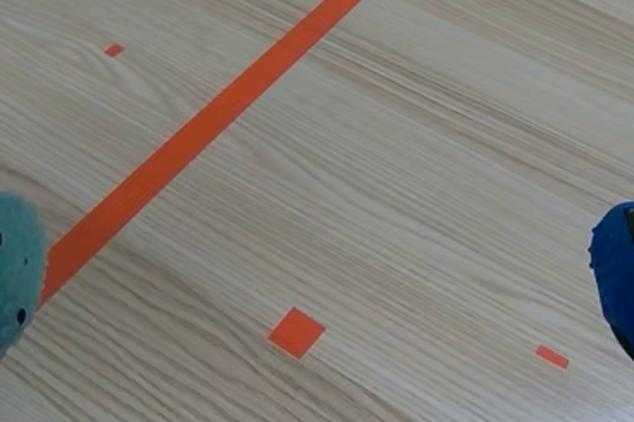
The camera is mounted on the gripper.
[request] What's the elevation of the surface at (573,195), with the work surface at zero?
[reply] It's 0.0 centimetres up.
